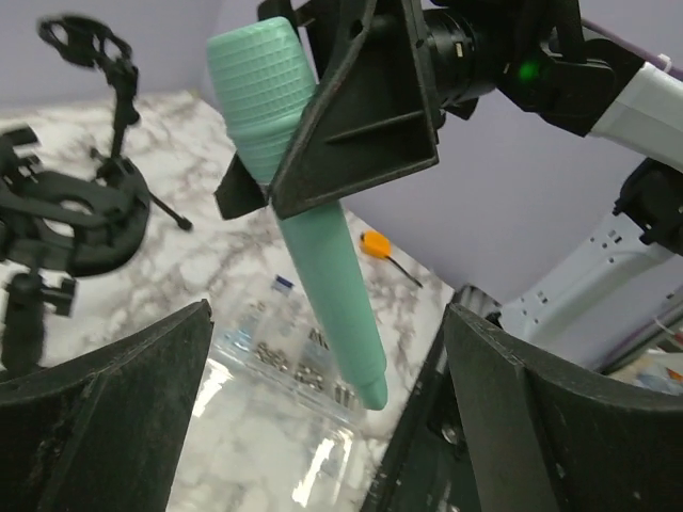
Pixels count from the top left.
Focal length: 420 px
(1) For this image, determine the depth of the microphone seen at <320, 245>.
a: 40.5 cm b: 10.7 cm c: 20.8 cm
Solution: c
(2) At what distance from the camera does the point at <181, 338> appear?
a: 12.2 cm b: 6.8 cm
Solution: a
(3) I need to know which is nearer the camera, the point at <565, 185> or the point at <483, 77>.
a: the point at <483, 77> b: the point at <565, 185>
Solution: a
